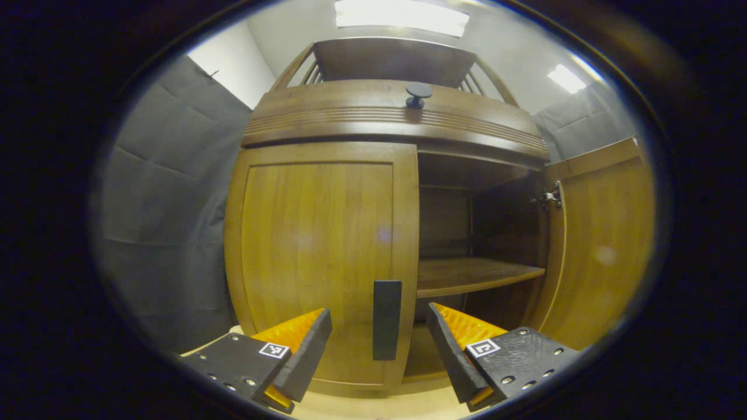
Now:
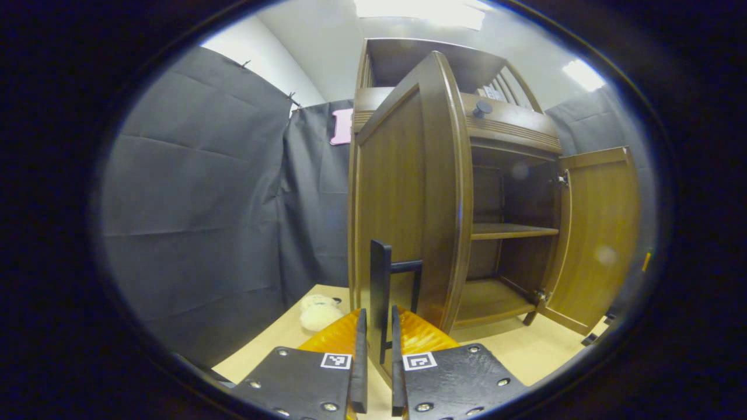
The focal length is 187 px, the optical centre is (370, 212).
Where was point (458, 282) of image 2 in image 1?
moved
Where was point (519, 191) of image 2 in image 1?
[492, 216]
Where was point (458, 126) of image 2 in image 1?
moved
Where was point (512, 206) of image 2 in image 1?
[482, 236]
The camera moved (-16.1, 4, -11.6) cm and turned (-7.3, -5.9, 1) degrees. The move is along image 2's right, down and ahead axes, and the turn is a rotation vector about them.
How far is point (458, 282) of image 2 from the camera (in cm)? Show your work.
In image 1: it moved, so can't triangulate
Depth by eye ~ 12.0 cm
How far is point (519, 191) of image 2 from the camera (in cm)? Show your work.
In image 1: (492, 216)
Lens distortion: too large to triangulate
Depth by eye ~ 54.6 cm
